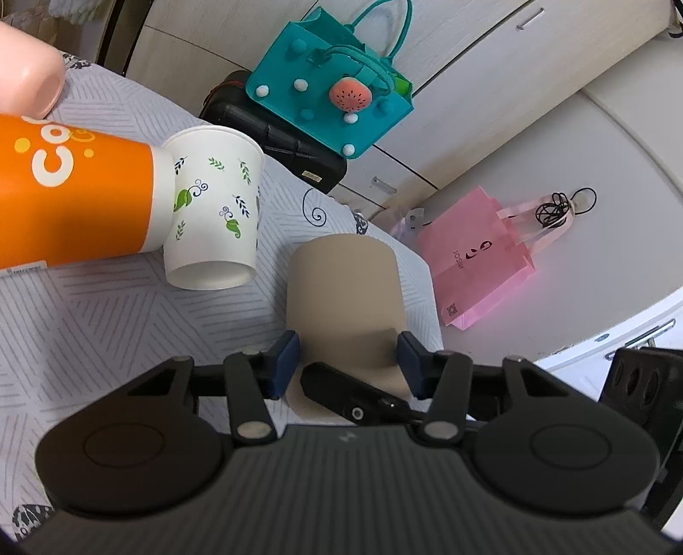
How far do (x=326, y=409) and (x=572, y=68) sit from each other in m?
1.060

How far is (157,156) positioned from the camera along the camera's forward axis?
5.39 inches

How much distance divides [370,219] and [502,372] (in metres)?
1.117

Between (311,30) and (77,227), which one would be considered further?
(311,30)

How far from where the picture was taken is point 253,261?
170 mm

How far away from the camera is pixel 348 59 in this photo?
1.629 feet

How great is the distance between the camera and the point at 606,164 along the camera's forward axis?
604mm

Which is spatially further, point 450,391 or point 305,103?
point 305,103

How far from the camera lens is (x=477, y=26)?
0.575 m

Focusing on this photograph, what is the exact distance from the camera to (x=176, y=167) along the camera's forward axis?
0.153 m

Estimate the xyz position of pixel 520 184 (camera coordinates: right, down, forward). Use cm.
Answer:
(52.6, -23.8, 83.2)

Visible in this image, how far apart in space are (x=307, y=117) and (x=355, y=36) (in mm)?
245

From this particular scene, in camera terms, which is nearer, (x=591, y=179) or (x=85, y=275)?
(x=85, y=275)

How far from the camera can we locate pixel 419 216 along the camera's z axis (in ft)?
3.516

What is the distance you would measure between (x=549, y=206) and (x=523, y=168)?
213 mm

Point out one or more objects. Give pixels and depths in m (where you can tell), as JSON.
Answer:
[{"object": "leaf-print cup", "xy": [214, 209], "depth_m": 0.153}, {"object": "orange cup", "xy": [73, 201]}, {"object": "striped cloth", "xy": [86, 333], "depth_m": 0.124}, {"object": "pink cup", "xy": [26, 68]}]

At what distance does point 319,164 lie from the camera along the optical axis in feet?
2.234

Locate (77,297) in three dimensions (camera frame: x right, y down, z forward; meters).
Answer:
(-0.146, 0.019, 0.127)
